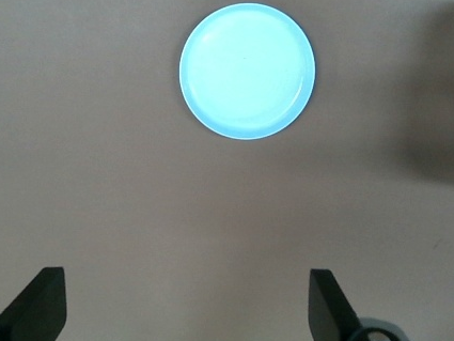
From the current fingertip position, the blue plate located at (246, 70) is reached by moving 5.6 centimeters to the right, 11.8 centimeters up and 42.8 centimeters forward.
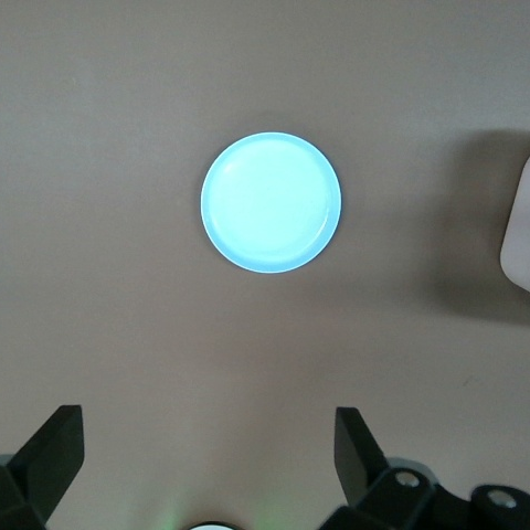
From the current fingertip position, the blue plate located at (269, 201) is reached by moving 5.6 centimeters to the right, 11.7 centimeters up and 42.8 centimeters forward.
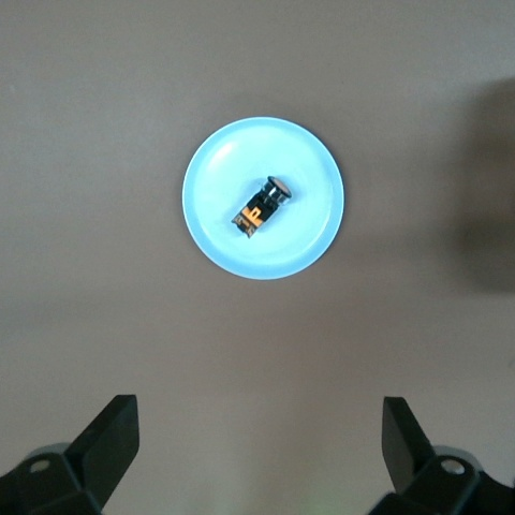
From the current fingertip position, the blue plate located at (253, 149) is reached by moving 2.8 centimeters to the left, 16.3 centimeters up and 32.6 centimeters forward.
